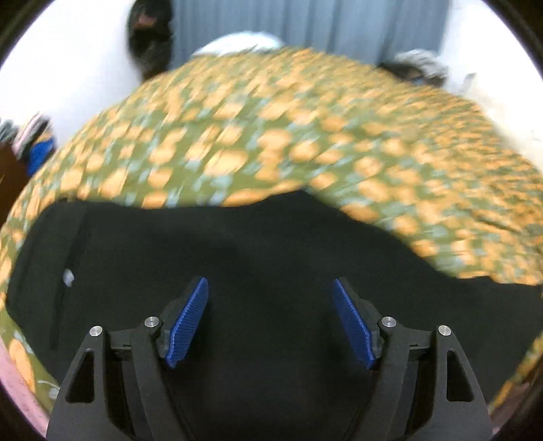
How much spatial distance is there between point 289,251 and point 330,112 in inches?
13.48

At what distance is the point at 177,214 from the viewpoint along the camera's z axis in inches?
7.05

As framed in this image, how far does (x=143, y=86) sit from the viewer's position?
0.54m

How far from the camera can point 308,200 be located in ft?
0.61

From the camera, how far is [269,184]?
0.783ft

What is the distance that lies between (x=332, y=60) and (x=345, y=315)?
4.756ft

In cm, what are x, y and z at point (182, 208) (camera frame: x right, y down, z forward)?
(-8.3, -1.1, 18.5)

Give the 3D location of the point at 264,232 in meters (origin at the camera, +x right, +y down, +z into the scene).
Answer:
(-0.006, 0.009, 0.172)

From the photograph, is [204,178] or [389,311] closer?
[389,311]

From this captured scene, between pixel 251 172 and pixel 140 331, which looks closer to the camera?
pixel 140 331

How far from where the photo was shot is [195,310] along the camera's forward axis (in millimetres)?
94

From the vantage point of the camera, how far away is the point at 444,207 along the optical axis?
0.893ft

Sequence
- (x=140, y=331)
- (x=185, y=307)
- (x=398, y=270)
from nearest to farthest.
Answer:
(x=140, y=331), (x=185, y=307), (x=398, y=270)

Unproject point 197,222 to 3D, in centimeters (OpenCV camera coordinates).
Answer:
(-6.4, 0.2, 17.3)

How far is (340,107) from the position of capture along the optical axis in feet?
1.42

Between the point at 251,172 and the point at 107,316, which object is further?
the point at 251,172

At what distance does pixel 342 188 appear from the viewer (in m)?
0.26

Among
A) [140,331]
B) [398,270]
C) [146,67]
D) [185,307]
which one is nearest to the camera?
[140,331]

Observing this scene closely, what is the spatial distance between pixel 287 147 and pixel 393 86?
3.695 ft

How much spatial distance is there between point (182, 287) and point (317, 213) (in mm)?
127

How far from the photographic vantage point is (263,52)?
2.884 ft

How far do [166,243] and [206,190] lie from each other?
79 mm
